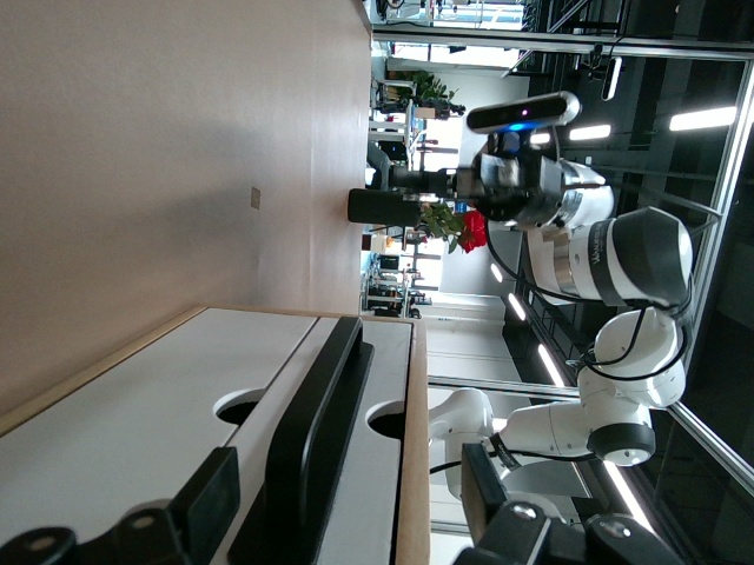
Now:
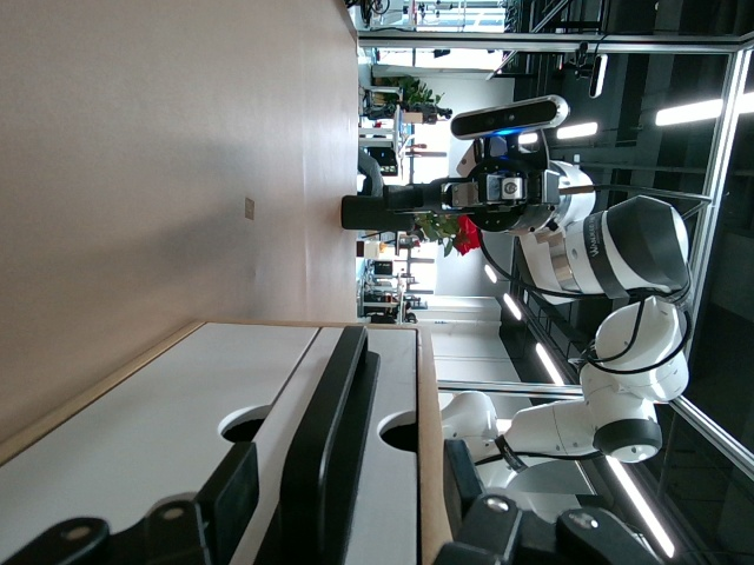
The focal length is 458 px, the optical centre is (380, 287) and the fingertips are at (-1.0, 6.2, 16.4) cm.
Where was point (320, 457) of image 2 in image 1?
[305, 439]
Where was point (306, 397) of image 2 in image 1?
[297, 382]
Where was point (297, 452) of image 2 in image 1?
[283, 433]
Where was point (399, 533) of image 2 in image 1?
[378, 513]
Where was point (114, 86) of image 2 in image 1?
[127, 74]
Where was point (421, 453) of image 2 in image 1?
[405, 441]
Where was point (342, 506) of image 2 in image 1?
[324, 486]
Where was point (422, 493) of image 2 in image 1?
[403, 478]
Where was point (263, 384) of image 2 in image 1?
[259, 368]
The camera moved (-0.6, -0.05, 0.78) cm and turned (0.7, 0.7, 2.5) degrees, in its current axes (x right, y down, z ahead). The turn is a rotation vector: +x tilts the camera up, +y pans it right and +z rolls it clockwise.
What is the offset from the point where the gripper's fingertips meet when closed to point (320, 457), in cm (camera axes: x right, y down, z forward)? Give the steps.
Same point in image 1: (305, 439)
Lens distortion: small
With the camera's turn undone = (305, 439) rotated by (-0.7, -0.7, -2.5) degrees = (306, 449)
Shift in x = 306 − 320 = -14 px
Pixels from centre = 306 − 380 = -74 px
Depth = (focal length × move right − pixels from centre × move ahead) ÷ shift = (458 × (-0.6) − (-74) × 0.78) ÷ (-14) = (-274.8 − (-57.72)) ÷ (-14) = -217.08 ÷ (-14) = 15.5 cm
Right of the camera = (x − centre x) × depth ÷ focal length = (320 − 380) × 15.5 ÷ 458 = -2.0 cm
Down from the camera = (y − centre y) × depth ÷ focal length = (457 − 287) × 15.5 ÷ 458 = 5.8 cm
From the fingertips = (right, down, depth) − fingertips = (-2.0, 5.8, 15.5) − (-1.0, 6.2, 16.4) = (-1.0, -0.4, -0.9) cm
Between the fingers? yes
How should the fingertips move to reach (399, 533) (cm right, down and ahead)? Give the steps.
Same point in image 1: (378, 513)
Lens distortion: small
With the camera's turn undone = (378, 513) rotated by (-0.7, -0.7, -2.5) degrees = (382, 520)
Shift in x = 382 − 399 = -17 px
Pixels from centre = 382 − 380 = 2 px
Depth = (focal length × move right − pixels from centre × move ahead) ÷ shift = (458 × (-0.6) − 2 × 0.78) ÷ (-17) = (-274.8 − 1.56) ÷ (-17) = -276.36 ÷ (-17) = 16.3 cm
Right of the camera = (x − centre x) × depth ÷ focal length = (399 − 380) × 16.3 ÷ 458 = 0.7 cm
Down from the camera = (y − centre y) × depth ÷ focal length = (533 − 287) × 16.3 ÷ 458 = 8.8 cm
From the fingertips = (right, down, depth) − fingertips = (0.7, 8.8, 16.3) − (-1.0, 6.2, 16.4) = (1.7, 2.6, -0.1) cm
Between the fingers? no
